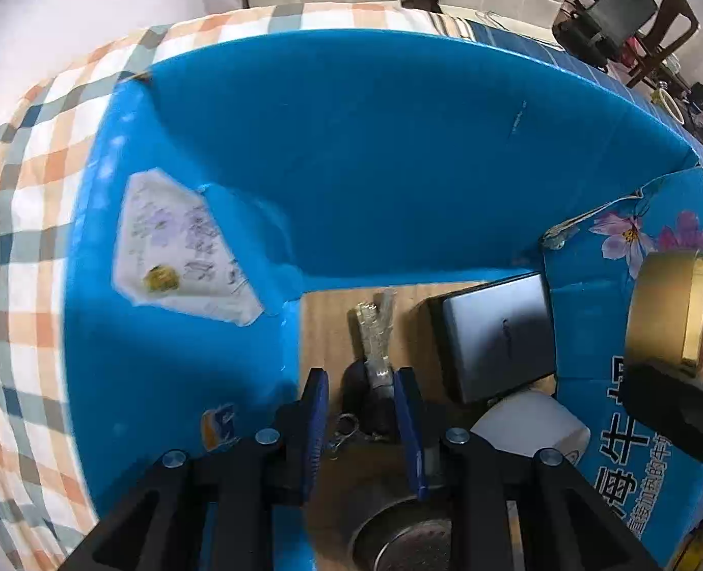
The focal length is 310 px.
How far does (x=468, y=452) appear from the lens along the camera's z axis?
0.069m

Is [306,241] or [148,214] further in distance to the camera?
[306,241]

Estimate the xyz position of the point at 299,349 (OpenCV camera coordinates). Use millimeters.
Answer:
(-27, 33, 158)

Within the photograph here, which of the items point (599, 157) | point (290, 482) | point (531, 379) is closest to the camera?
point (290, 482)

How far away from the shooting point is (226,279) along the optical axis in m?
0.115

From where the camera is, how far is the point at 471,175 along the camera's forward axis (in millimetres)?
107

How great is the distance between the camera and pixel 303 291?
0.159m

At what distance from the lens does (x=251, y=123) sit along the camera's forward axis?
84mm

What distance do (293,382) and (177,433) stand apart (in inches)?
3.04

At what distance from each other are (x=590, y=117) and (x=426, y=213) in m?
0.080

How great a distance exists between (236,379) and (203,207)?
0.068 metres

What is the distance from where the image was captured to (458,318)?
0.429 feet

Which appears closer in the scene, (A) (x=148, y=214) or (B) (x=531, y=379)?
(A) (x=148, y=214)

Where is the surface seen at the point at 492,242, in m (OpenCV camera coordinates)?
(0.070, -0.022, 0.143)

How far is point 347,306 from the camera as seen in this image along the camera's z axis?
0.161m

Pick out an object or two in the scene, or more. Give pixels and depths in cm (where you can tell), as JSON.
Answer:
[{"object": "white rounded container", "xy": [529, 429], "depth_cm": 11.1}, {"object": "torn white label", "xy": [179, 247], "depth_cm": 9.0}, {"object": "small metal key ring", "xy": [346, 429]}, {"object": "perforated metal strainer", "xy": [408, 548], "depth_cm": 9.8}]

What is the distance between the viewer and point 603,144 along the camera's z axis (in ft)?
0.279
